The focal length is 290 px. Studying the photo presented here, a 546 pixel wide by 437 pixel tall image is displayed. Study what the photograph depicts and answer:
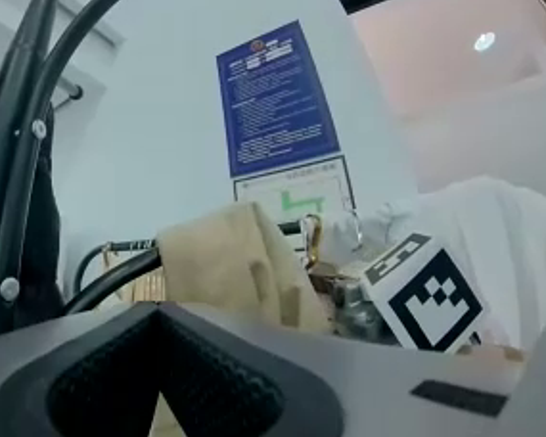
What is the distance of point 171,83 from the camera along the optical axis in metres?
0.950

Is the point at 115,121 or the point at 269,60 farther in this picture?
the point at 115,121

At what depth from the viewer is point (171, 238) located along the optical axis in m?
0.196

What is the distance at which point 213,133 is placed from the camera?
85.8cm

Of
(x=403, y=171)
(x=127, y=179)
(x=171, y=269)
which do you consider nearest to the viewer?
(x=171, y=269)

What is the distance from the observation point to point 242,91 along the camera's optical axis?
0.848m

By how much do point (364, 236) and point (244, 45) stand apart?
2.329 ft

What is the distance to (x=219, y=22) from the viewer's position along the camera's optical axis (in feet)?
2.997

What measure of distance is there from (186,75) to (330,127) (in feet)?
1.804

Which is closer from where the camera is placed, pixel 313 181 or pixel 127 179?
pixel 313 181

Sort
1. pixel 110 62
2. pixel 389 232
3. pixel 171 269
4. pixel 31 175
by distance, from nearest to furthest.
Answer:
1. pixel 31 175
2. pixel 171 269
3. pixel 389 232
4. pixel 110 62

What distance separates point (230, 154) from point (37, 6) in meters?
0.703

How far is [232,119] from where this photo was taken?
84.6 cm

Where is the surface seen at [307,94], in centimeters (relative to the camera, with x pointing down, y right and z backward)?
(-32.9, 10.9, -78.4)

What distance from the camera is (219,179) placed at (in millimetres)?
833

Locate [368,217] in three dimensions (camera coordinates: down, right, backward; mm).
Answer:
(1, 173, -562)

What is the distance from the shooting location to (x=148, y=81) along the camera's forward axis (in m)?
0.994

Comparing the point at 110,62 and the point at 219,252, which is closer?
the point at 219,252

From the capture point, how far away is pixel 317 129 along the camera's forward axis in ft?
2.513

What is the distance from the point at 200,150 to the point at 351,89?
46.7 centimetres

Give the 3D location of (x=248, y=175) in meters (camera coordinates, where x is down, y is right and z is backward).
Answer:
(-0.117, -0.065, -0.807)

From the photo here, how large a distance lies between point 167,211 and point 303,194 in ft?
1.363

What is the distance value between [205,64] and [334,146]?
21.11 inches
